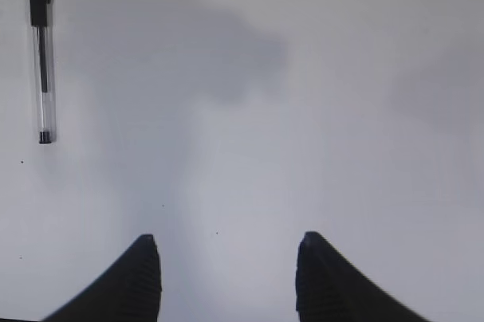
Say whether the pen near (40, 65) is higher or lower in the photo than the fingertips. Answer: higher
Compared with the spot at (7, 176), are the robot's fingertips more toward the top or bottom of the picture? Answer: bottom
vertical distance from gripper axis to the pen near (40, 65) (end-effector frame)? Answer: up: 0.019 m
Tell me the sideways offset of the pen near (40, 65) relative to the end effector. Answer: left: 0.130 m
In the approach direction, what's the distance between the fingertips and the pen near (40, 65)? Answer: around 0.190 m
